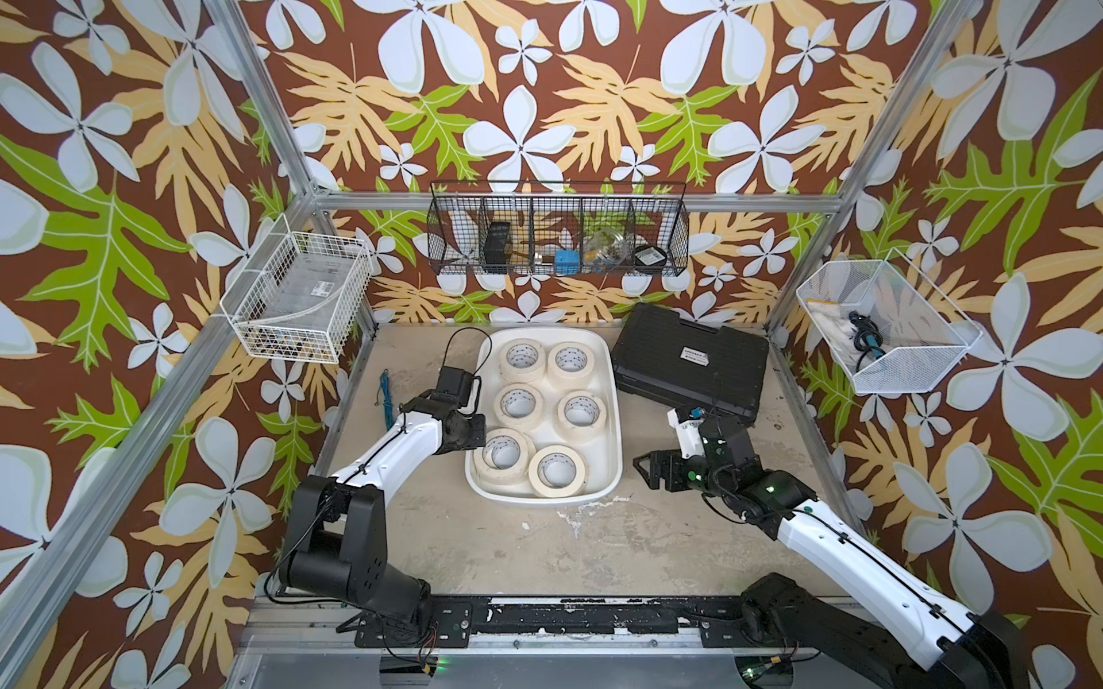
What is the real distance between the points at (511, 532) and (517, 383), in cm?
34.8
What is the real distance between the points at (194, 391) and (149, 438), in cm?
9.1
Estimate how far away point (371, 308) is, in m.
1.235
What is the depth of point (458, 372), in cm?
73.2
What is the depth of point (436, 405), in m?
0.658
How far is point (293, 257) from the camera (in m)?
0.856
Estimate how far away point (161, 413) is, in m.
0.557
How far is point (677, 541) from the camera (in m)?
0.851
